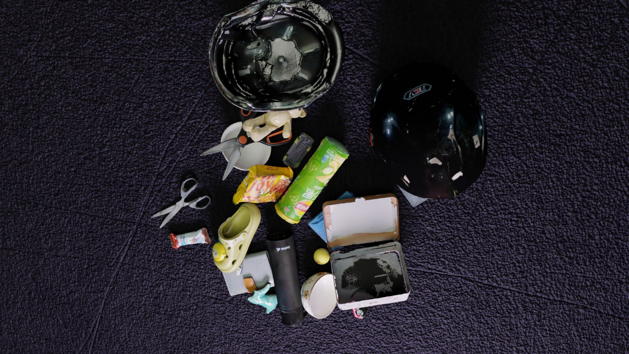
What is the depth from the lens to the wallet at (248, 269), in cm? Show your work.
Opposite edges: (224, 278), (270, 267)
Physical span parallel to the image plane ≈ 12.4 cm
Apparent span = √((270 - 224)² + (278 - 267)²) = 47 px
Focal length ≈ 450 px
Depth = focal length · physical span / apparent span = 450 · 12.4 / 47 = 118.7 cm
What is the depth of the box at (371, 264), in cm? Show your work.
Opposite edges: (358, 197), (374, 305)
Physical span parallel to the image plane ≈ 26.1 cm
Apparent span = √((374 - 358)² + (305 - 197)²) = 109 px
Depth = focal length · physical span / apparent span = 450 · 26.1 / 109 = 107.8 cm
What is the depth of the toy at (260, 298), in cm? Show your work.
Opposite edges: (247, 299), (271, 285)
Physical span parallel to the image plane ≈ 7.2 cm
Apparent span = √((271 - 247)² + (299 - 285)²) = 28 px
Depth = focal length · physical span / apparent span = 450 · 7.2 / 28 = 115.7 cm
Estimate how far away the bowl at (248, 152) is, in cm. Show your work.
Opposite edges: (224, 130), (264, 164)
Physical span parallel to the image plane ≈ 12.4 cm
Apparent span = √((264 - 224)² + (164 - 130)²) = 52 px
Depth = focal length · physical span / apparent span = 450 · 12.4 / 52 = 107.3 cm
